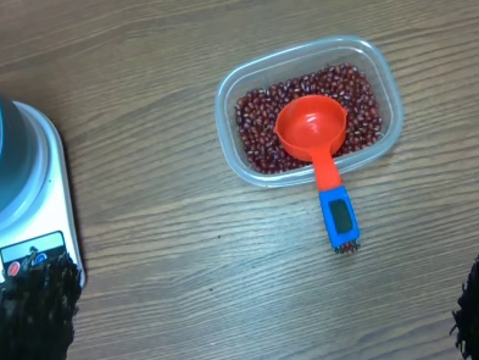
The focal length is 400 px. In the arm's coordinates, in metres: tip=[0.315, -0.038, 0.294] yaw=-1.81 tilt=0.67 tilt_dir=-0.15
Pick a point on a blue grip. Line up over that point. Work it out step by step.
Blue grip: at (340, 219)
Where the gripper would land: (300, 248)
Error right in the image ~ 0.032 m
Error up in the image ~ 0.024 m
Image right, in the arm's axes = (cos(yaw), sin(yaw)) = (cos(-1.81), sin(-1.81)) = (-0.237, -0.972)
Image up, in the arm's axes = (-sin(yaw), cos(yaw)) = (0.972, -0.237)
Move = error right * image right + error up * image up = 0.032 * (-0.237, -0.972) + 0.024 * (0.972, -0.237) = (0.016, -0.037) m
Goal = tip + move = (0.315, -0.038) + (0.016, -0.037) = (0.331, -0.075) m
Length of the move = sqrt(0.016**2 + (-0.037)**2) = 0.040 m
Lined up already (within 0.02 m)? 0.040 >= 0.02, so no
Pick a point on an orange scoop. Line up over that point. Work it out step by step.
Orange scoop: at (310, 128)
Where the gripper would land: (300, 248)
Error right in the image ~ 0.011 m
Error up in the image ~ 0.112 m
Image right, in the arm's axes = (cos(yaw), sin(yaw)) = (cos(-1.81), sin(-1.81)) = (-0.237, -0.972)
Image up, in the arm's axes = (-sin(yaw), cos(yaw)) = (0.972, -0.237)
Move = error right * image right + error up * image up = 0.011 * (-0.237, -0.972) + 0.112 * (0.972, -0.237) = (0.106, -0.037) m
Goal = tip + move = (0.315, -0.038) + (0.106, -0.037) = (0.421, -0.075) m
Length of the move = sqrt(0.106**2 + (-0.037)**2) = 0.112 m
Lined up already (within 0.02 m)? 0.112 >= 0.02, so no
